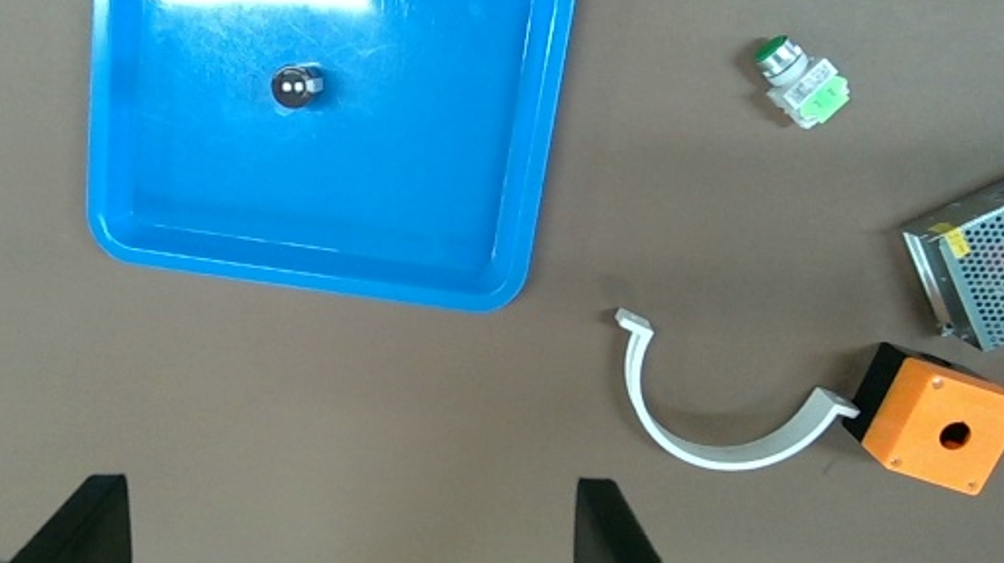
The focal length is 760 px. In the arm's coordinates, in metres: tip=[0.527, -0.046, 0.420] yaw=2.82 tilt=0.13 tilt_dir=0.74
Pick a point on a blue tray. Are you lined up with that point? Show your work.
Blue tray: pixel (396, 186)
Spot straight below the gripper: (420, 205)
Gap right in the picture: about -0.018 m
Gap up in the picture: about 0.015 m
Picture right, in the arm's axes = (cos(yaw), sin(yaw)) = (cos(2.82), sin(2.82)) = (-0.949, 0.316)
Picture up, in the arm's axes = (-sin(yaw), cos(yaw)) = (-0.316, -0.949)
Move = gap right * picture right + gap up * picture up = -0.018 * (-0.949, 0.316) + 0.015 * (-0.316, -0.949) = (0.012, -0.020) m
Goal = tip + move = (0.527, -0.046) + (0.012, -0.020) = (0.539, -0.066) m
Distance to move = sqrt(0.012^2 + (-0.020)^2) = 0.023 m
Lined up (within 0.02 m)? 0.023 >= 0.02, so no
